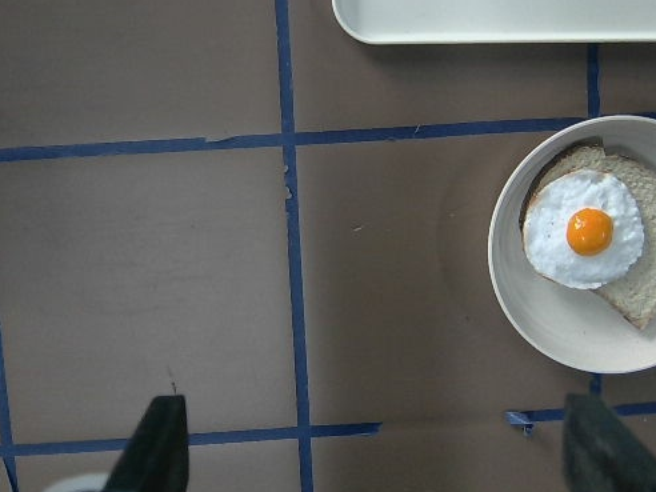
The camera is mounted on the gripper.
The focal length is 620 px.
Which way, up or down in the image, would the plate seen at (572, 326) have to slide to end up at the fried egg seen at (583, 230)? Format: JSON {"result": "up"}
Is the fried egg seen at (583, 230) wider than what fits between fingers that open to 4.6 cm? Format: JSON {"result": true}
